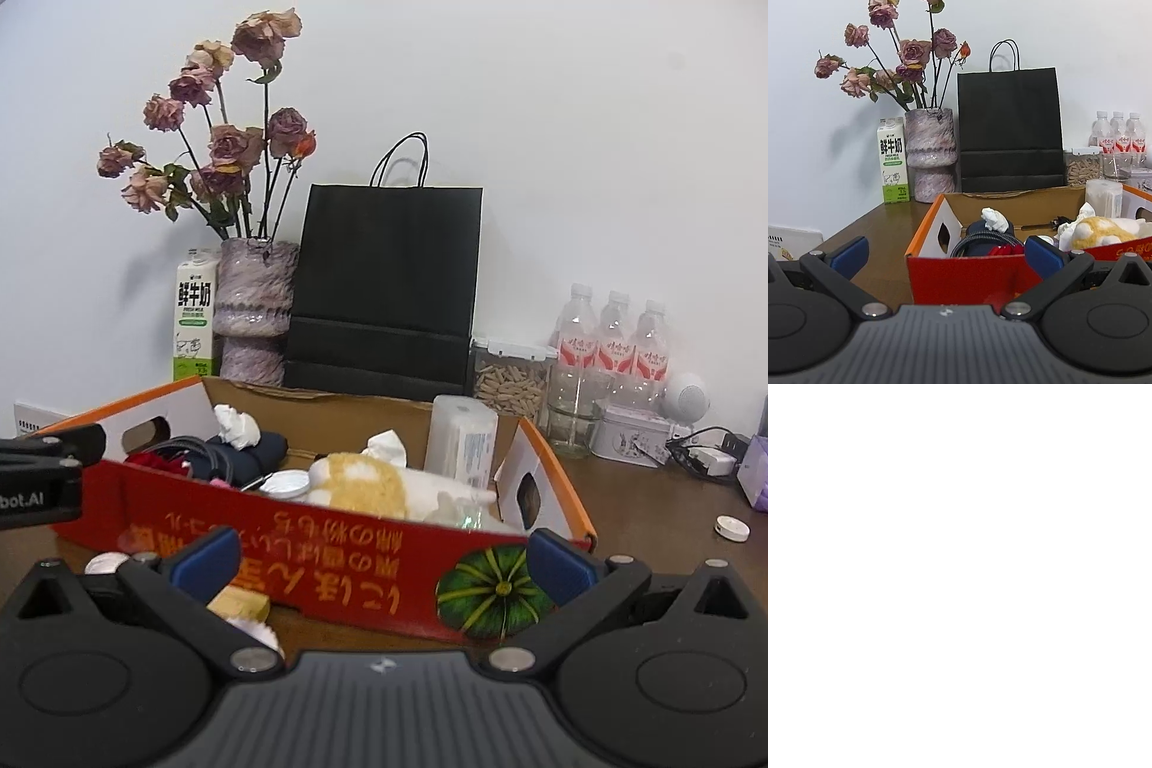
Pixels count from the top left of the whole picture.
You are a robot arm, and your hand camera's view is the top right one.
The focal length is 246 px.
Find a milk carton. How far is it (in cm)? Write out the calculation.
Location: (892, 159)
Endpoints: (879, 161), (905, 158)
Size in the image = sqrt((905 - 879)^2 + (161 - 158)^2) = 26 px
True size: about 7.4 cm
Distance = focal length * true size / size in the image = 246 * 7.4 / 26 = 70.0 cm
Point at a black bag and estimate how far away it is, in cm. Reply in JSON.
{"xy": [1010, 128], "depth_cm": 58.1}
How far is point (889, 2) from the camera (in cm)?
48.3
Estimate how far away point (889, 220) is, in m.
0.52
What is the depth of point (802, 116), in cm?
81.2
